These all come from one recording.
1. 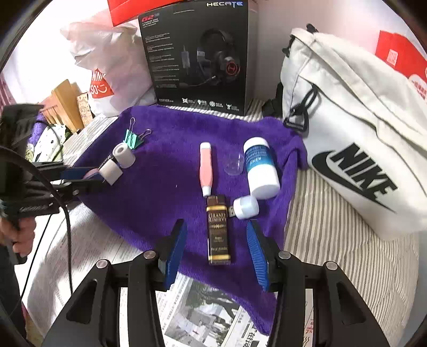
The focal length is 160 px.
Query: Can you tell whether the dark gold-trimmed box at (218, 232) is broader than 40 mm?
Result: Nope.
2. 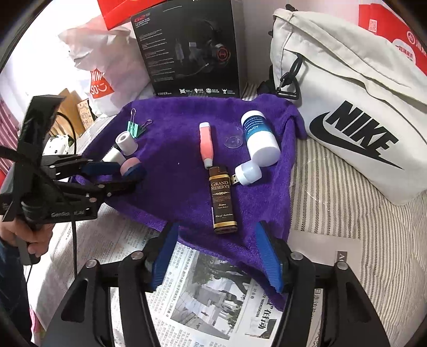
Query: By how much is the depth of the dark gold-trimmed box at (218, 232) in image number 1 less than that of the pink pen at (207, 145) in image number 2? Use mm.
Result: 45
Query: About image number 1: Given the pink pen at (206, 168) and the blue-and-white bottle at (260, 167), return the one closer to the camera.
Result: blue-and-white bottle
